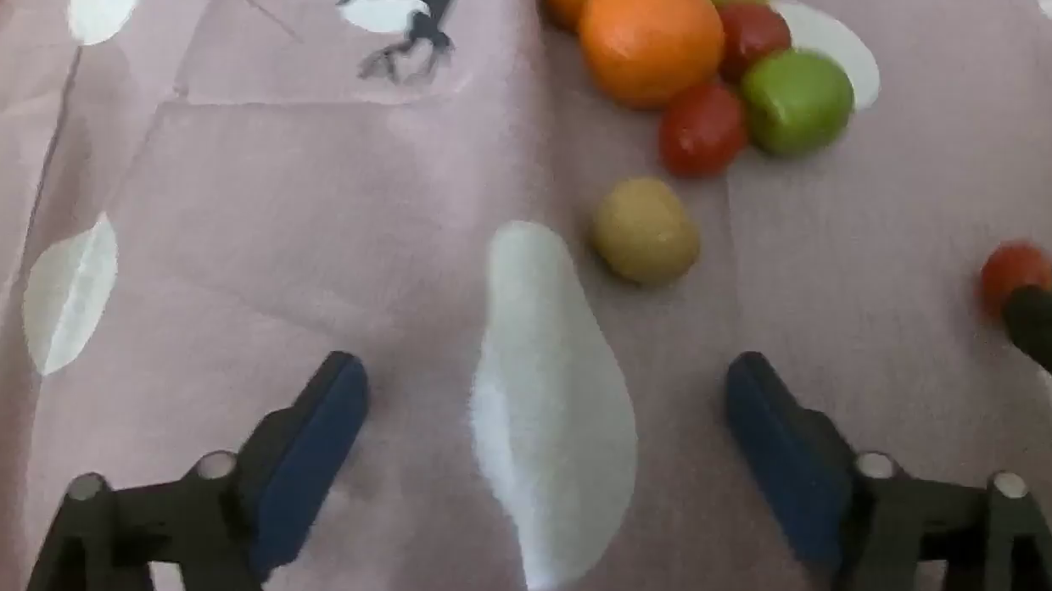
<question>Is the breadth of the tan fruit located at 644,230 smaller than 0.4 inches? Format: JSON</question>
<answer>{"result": false}</answer>
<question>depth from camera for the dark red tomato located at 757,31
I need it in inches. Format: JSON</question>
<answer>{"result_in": 6.2}</answer>
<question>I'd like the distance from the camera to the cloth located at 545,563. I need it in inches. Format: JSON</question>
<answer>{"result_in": 2.8}</answer>
